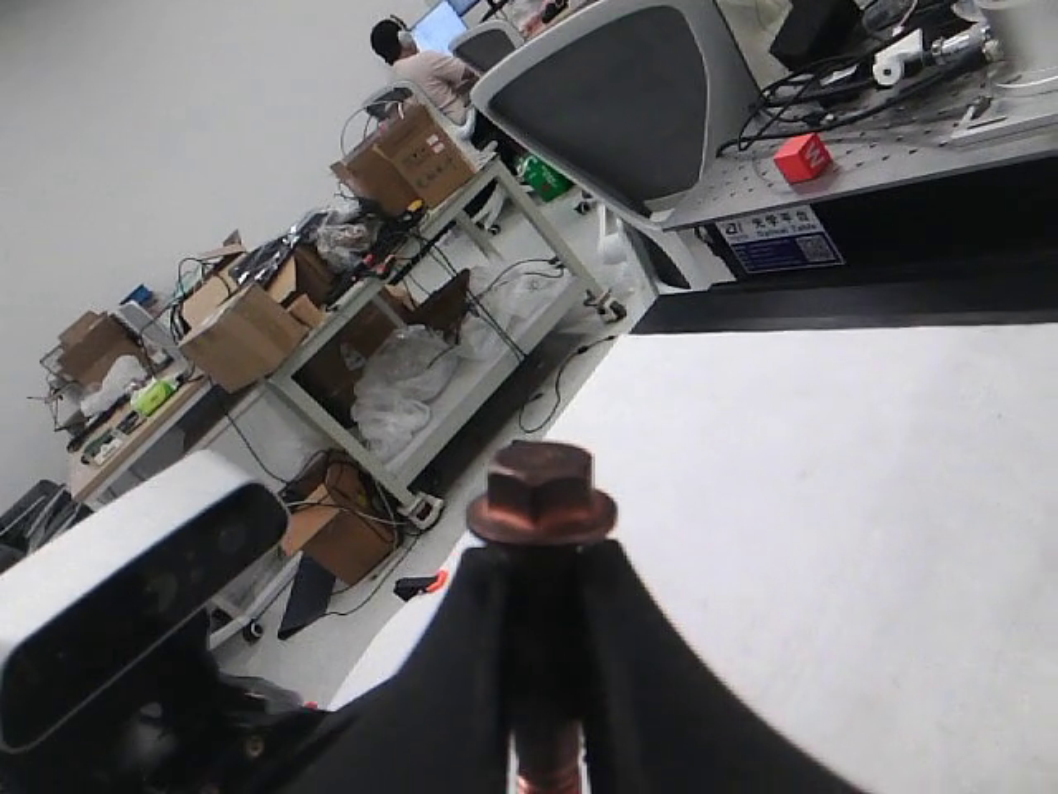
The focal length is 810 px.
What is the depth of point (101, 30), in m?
2.916
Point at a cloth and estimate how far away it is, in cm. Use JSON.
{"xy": [442, 75], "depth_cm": 284.9}
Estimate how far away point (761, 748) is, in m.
0.068
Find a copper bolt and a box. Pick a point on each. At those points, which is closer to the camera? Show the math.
Copper bolt: at (541, 500), depth ≈ 9.9 cm
Box: at (248, 338), depth ≈ 196.6 cm
Depths: 9.9 < 196.6
Closer to the camera: copper bolt
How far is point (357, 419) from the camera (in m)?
2.287
